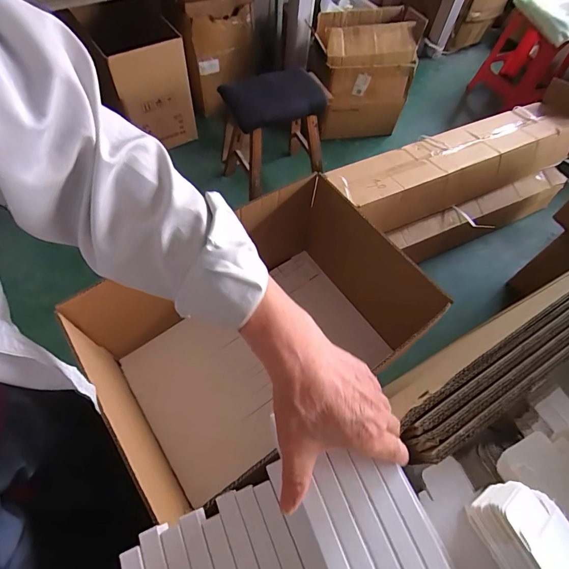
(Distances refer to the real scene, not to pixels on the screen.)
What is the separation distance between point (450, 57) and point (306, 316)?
81.40 inches

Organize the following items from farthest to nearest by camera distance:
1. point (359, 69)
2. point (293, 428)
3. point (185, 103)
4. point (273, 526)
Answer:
1. point (185, 103)
2. point (359, 69)
3. point (273, 526)
4. point (293, 428)

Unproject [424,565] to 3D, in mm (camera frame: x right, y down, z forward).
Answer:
(115, 231, 297)

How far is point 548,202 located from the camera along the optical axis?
1.424 metres

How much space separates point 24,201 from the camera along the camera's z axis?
254mm

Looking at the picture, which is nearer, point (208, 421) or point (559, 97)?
point (208, 421)

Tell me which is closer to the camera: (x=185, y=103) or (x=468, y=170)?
(x=468, y=170)

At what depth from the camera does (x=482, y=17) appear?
1.621m

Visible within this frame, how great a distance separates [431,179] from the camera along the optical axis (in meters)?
1.169

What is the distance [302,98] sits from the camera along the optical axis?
121.6cm

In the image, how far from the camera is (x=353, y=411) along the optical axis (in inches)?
11.35

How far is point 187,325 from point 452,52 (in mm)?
1878

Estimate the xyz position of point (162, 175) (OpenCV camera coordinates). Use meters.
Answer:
(-0.097, -0.086, 0.285)

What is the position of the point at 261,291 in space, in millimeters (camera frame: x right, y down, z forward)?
(-18, 6, 285)

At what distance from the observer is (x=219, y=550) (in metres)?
0.339

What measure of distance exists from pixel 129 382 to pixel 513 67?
2106 millimetres

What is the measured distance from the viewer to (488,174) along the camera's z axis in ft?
4.098

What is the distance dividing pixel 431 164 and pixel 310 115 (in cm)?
45.6

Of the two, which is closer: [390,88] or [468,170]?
[468,170]

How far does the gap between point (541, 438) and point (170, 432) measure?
706 millimetres

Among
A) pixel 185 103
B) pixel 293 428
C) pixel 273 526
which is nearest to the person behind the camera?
pixel 293 428

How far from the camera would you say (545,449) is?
358 millimetres

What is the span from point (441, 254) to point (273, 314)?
4.357 ft
